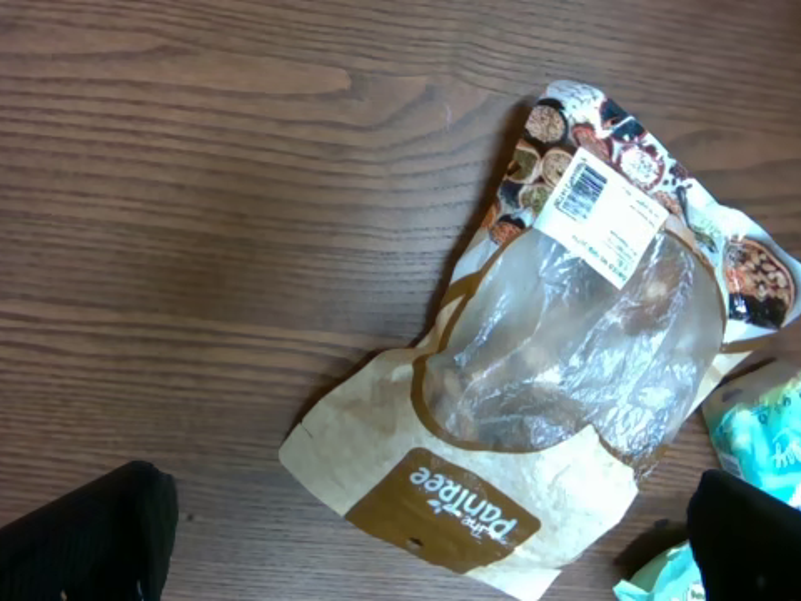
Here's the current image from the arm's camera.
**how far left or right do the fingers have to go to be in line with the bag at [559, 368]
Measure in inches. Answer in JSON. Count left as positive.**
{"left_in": -2.1}

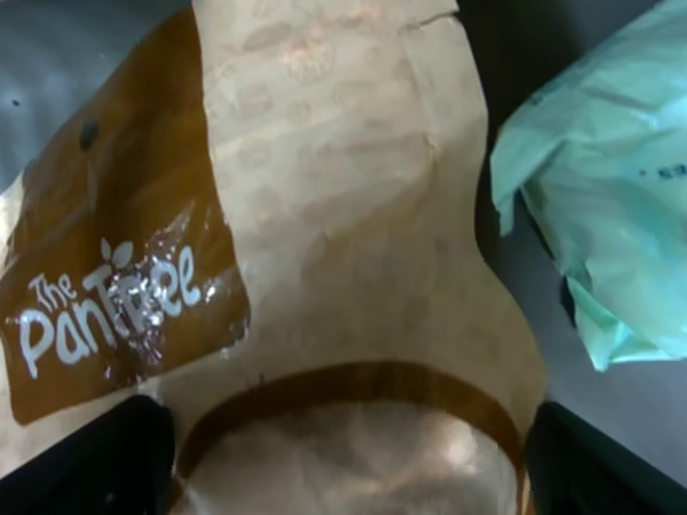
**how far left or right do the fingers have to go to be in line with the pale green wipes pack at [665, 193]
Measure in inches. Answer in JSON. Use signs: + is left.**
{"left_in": -1.9}

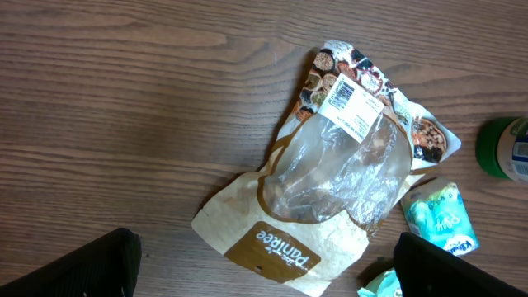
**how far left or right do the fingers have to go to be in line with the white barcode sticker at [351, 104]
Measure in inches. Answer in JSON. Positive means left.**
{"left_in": -2.8}

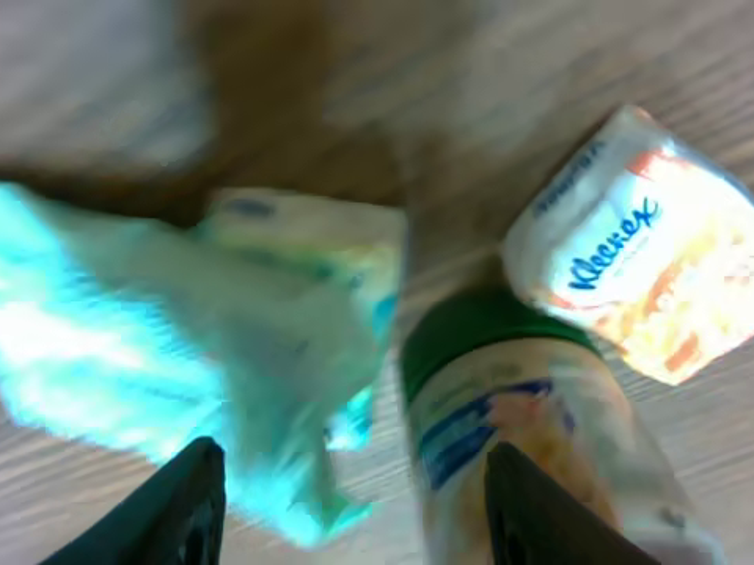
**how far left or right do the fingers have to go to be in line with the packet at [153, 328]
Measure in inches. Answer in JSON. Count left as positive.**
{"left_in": 1.9}

